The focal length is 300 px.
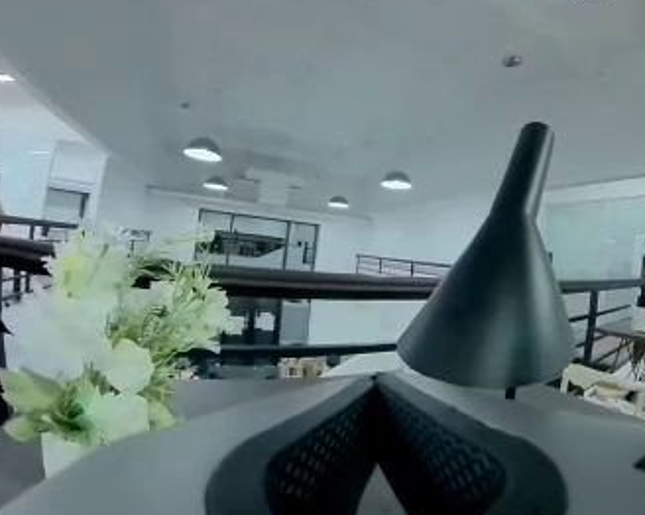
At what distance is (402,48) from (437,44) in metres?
0.424

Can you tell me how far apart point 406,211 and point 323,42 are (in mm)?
4346

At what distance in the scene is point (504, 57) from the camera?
189.5 centimetres

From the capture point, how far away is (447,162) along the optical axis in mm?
4947

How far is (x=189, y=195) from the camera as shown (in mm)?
7424

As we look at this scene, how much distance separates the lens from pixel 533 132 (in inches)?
10.26

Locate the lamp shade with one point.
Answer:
[494,297]

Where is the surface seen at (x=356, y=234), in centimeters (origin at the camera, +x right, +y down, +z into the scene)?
(88.6, -58.6, 764.5)

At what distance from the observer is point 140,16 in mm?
2462

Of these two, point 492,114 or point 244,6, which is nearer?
point 244,6

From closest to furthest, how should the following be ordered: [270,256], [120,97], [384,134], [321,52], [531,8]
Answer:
[531,8]
[321,52]
[120,97]
[384,134]
[270,256]

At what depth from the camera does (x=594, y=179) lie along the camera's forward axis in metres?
2.439

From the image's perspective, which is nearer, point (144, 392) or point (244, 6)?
point (144, 392)

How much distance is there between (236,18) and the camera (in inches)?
104.69

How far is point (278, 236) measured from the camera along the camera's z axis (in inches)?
298.60

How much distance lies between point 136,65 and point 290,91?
220.8 centimetres

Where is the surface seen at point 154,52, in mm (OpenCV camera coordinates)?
(-2260, -2510, 3082)

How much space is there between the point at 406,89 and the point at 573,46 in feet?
7.407
